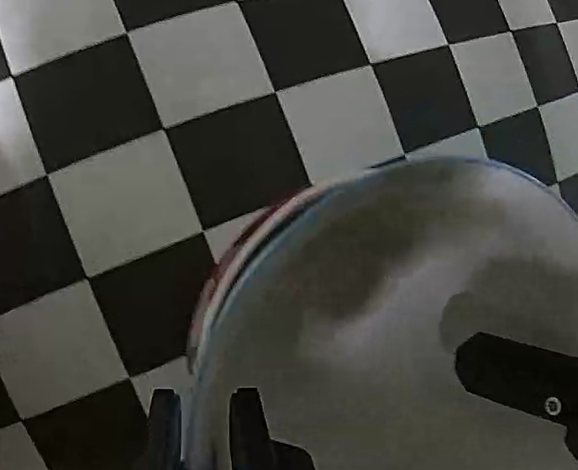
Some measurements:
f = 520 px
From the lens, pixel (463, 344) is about 0.149 m away.
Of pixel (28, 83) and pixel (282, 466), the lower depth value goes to pixel (282, 466).
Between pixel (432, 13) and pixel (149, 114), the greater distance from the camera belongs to pixel (432, 13).
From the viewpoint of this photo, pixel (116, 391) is 0.165 m away.
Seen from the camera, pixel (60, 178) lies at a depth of 0.157 m.
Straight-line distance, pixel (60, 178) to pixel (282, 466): 0.120 m.
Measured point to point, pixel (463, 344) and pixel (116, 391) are 0.118 m apart.
